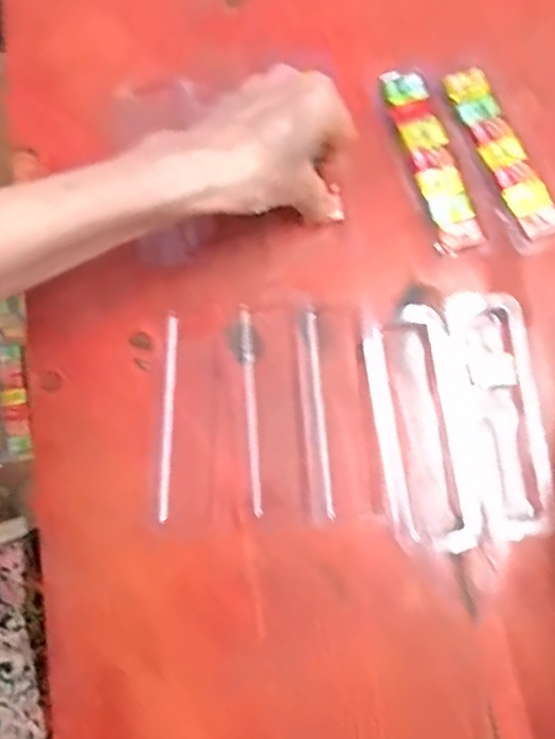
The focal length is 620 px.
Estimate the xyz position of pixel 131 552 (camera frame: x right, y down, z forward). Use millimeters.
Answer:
(-80, 100, 332)

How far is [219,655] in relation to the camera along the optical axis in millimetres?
326

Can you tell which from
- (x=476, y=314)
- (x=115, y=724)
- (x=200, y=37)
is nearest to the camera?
(x=115, y=724)

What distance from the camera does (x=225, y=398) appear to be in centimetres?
35.8

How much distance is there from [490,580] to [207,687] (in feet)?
0.544

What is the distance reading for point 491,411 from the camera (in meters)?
0.363

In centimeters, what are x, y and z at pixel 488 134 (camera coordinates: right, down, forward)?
(13.4, -14.9, 39.8)

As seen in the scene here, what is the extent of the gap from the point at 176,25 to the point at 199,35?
1.7 centimetres

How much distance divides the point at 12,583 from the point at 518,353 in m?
0.365

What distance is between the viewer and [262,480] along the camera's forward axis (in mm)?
346

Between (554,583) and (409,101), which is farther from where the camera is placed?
(409,101)

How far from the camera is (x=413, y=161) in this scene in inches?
15.45

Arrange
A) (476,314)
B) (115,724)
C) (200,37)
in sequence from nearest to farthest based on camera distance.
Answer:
1. (115,724)
2. (476,314)
3. (200,37)

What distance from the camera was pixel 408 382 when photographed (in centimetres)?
36.8

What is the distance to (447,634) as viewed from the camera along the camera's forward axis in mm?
336

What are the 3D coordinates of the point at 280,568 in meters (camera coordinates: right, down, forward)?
(0.001, 0.110, 0.337)

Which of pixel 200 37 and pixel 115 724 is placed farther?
pixel 200 37

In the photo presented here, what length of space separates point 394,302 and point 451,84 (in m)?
0.153

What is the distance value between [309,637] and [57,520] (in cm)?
15.1

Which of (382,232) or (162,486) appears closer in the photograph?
(162,486)

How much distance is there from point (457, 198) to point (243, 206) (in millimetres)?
156

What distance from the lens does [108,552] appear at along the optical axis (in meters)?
0.331

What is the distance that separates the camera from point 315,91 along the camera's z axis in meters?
0.311
